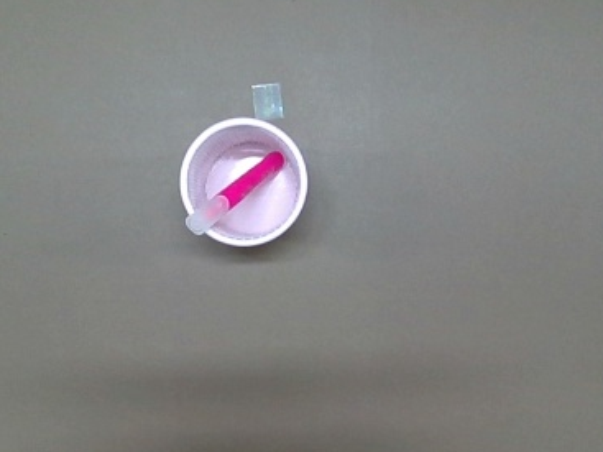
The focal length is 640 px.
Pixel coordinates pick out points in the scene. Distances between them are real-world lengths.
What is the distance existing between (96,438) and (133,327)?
106 mm

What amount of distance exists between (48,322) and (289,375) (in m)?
0.216

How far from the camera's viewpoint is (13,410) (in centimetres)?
54.4

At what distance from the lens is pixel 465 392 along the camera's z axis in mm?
556

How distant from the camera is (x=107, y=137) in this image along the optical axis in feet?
1.792

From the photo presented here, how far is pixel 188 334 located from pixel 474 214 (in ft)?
0.882

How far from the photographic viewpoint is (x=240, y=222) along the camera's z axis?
1.784 feet

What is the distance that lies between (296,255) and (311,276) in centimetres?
2.3

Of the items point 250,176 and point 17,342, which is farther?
point 17,342

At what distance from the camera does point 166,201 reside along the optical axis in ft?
1.798

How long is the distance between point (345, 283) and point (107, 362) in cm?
22.0

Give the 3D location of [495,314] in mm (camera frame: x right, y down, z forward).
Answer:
(170, 78, 557)

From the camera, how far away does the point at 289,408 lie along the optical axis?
551mm

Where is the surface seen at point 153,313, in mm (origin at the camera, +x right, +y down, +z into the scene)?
(-129, 76, 548)

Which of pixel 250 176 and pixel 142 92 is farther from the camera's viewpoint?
pixel 142 92

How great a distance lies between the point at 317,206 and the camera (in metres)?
0.552

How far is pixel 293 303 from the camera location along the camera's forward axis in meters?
0.551

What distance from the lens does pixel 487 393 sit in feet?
1.827

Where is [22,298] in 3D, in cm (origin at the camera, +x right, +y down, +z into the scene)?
(-24.3, 6.3, 54.4)

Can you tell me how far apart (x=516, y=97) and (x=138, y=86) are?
1.052ft
